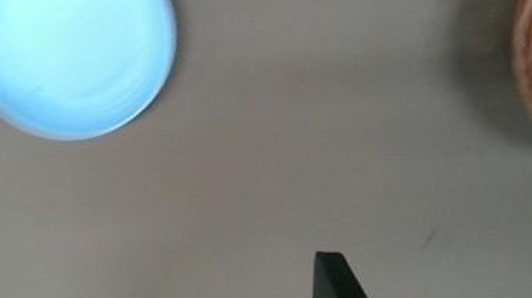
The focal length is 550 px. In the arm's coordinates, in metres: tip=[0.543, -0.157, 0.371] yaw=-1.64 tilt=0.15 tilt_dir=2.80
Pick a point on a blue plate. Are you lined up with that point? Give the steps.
Blue plate: pixel (65, 19)
Where the gripper would land: (190, 51)
Gap right in the picture ≈ -0.117 m
Gap up in the picture ≈ 0.032 m
Picture right, in the arm's axes = (cos(yaw), sin(yaw)) = (cos(-1.64), sin(-1.64)) = (-0.069, -0.998)
Picture up, in the arm's axes = (-sin(yaw), cos(yaw)) = (0.998, -0.069)
Move = gap right × picture right + gap up × picture up = -0.117 × (-0.069, -0.998) + 0.032 × (0.998, -0.069) = (0.040, 0.115) m
Target = tip + move = (0.543, -0.157) + (0.040, 0.115) = (0.583, -0.042) m
Distance to move = √(0.040² + 0.115²) = 0.122 m
Lined up (within 0.02 m)? 0.122 ≥ 0.02, so no
